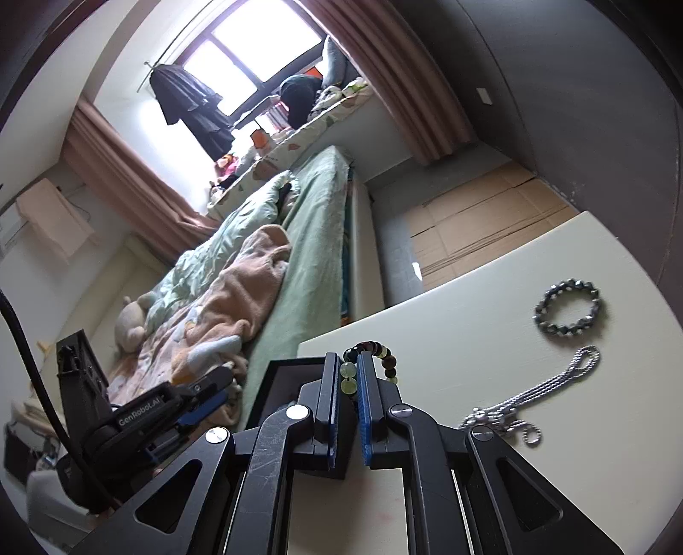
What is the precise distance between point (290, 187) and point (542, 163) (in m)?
1.038

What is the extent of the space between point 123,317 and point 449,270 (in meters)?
1.772

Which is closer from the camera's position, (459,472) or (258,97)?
(459,472)

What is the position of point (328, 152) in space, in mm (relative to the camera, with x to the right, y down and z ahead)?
(-95, -768, 1281)

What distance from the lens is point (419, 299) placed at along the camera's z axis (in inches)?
12.03

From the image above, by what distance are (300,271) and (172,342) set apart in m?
0.393

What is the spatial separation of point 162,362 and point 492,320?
72.9 centimetres

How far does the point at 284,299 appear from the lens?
0.515 metres

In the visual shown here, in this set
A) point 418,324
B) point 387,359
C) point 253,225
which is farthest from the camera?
point 253,225

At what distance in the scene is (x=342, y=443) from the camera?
8.76 inches

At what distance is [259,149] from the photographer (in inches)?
62.54

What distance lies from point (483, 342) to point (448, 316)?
0.176 feet

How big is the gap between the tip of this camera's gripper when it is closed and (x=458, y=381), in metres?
0.139

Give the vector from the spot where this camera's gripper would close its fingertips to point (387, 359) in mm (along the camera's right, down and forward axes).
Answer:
(21, -2, 5)

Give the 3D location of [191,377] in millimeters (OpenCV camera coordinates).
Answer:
(-266, 144, 384)

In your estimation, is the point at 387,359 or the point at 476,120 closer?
the point at 387,359

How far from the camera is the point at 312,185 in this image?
999 mm

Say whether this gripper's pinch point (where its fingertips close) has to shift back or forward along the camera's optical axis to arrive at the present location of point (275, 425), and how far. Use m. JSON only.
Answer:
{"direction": "back", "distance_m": 0.057}

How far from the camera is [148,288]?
1.874 meters

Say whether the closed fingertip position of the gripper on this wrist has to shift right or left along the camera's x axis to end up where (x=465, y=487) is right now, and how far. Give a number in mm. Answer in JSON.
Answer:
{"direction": "right", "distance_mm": 33}

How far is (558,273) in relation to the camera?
0.655 feet

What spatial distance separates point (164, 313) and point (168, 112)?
64.15 inches

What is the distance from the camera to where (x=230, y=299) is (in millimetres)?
521

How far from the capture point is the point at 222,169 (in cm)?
220.0

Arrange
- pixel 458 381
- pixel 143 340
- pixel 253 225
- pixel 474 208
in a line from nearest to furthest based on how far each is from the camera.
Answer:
pixel 458 381 → pixel 253 225 → pixel 474 208 → pixel 143 340

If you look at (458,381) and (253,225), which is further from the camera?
(253,225)

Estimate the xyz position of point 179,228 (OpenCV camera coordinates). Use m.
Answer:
(-1.317, -0.522, 1.751)
